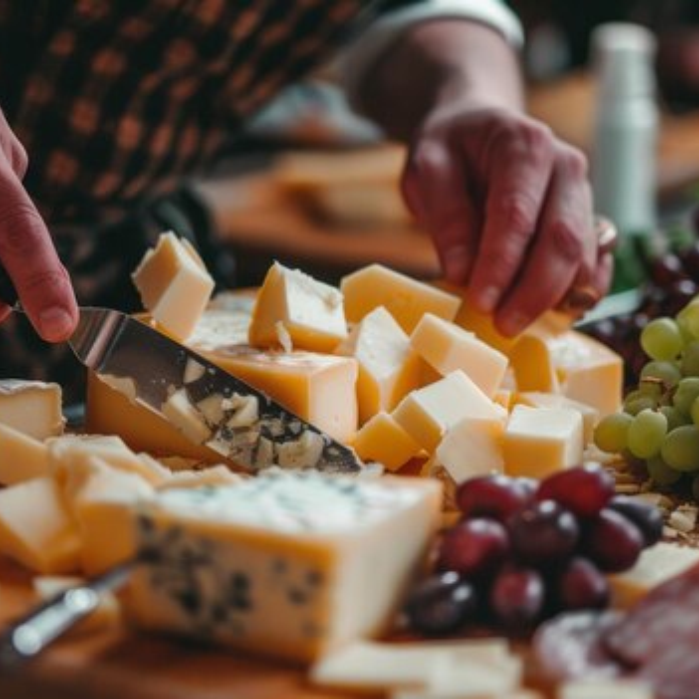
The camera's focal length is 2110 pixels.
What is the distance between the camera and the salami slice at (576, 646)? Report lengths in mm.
~778 millimeters
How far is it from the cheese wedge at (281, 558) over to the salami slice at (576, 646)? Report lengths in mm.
~115 millimeters
